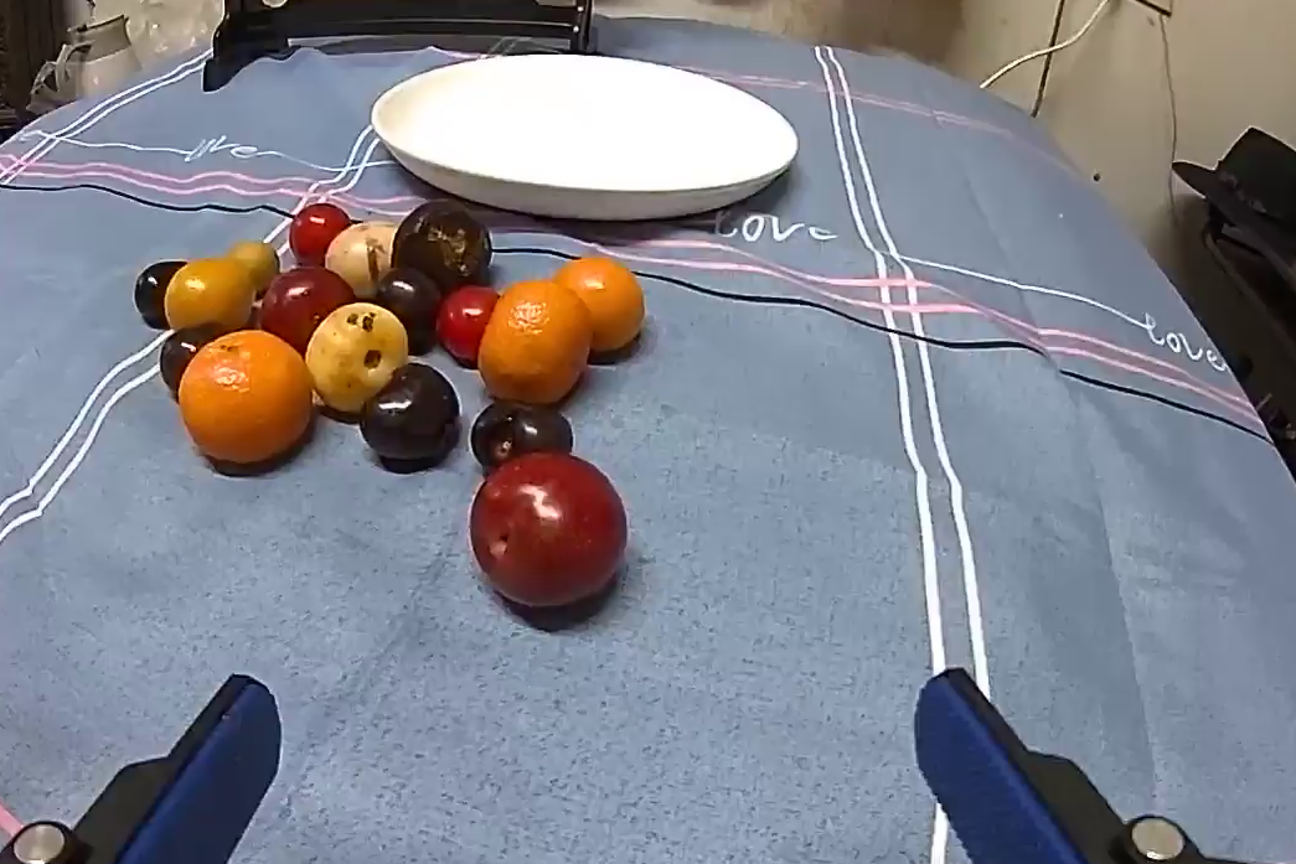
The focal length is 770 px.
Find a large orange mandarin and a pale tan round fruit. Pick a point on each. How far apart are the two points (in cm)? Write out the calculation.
Large orange mandarin: at (538, 332), depth ≈ 24.7 cm
Pale tan round fruit: at (360, 343), depth ≈ 24.8 cm
Gap across the image ≈ 6.1 cm
Depth gap = 24.8 - 24.7 = 0.1 cm
Distance = √(gap across the image² + depth gap²) = √(6.1² + 0.1²) = 6.1 cm
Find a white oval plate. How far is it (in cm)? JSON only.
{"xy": [546, 136], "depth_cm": 46.1}
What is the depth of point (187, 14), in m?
1.05
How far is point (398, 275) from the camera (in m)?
0.29
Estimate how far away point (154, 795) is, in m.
0.07
